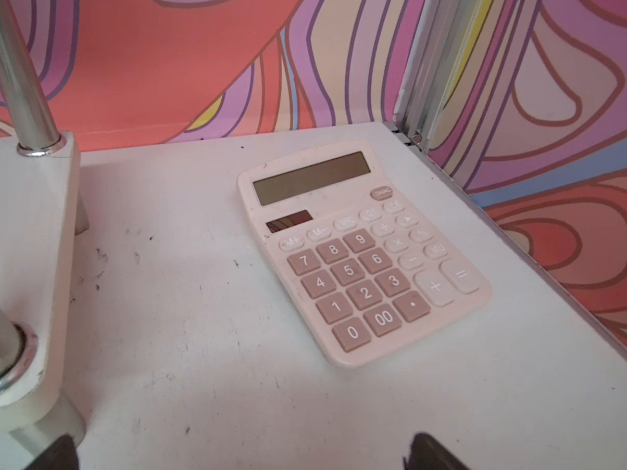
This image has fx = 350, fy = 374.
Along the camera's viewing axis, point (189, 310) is 22 cm out.
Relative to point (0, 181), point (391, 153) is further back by 21 cm.
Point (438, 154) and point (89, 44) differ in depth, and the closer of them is point (89, 44).
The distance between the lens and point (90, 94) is 34 cm.
